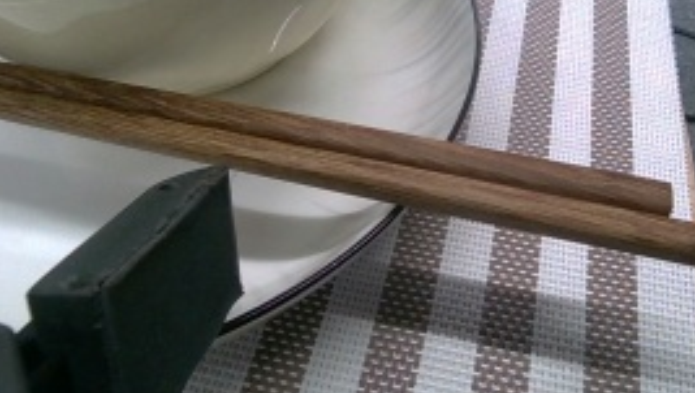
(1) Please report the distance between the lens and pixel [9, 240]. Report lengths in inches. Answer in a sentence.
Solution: Along the camera's viewing axis, pixel [9, 240] is 5.4 inches out.
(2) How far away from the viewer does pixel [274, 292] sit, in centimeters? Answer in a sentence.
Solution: In this image, the depth of pixel [274, 292] is roughly 9.7 centimeters.
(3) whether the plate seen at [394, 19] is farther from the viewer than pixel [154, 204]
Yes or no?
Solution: Yes.
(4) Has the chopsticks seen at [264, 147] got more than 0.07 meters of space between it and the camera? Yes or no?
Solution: Yes.
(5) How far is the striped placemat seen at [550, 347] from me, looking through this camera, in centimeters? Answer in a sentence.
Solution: The range from the camera to the striped placemat seen at [550, 347] is 11.7 centimeters.
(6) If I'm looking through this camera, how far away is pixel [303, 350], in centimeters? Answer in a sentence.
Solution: Measured from the camera, pixel [303, 350] is 12.3 centimeters away.
